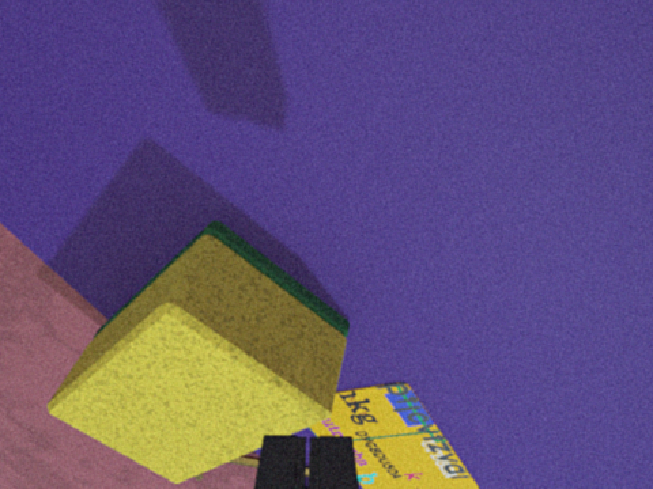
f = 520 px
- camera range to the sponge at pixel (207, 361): 14.2cm
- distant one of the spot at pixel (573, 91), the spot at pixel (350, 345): the spot at pixel (350, 345)
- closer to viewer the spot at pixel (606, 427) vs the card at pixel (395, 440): the spot at pixel (606, 427)
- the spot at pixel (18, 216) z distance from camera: 17.5cm
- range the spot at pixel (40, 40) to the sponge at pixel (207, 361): 9.4cm
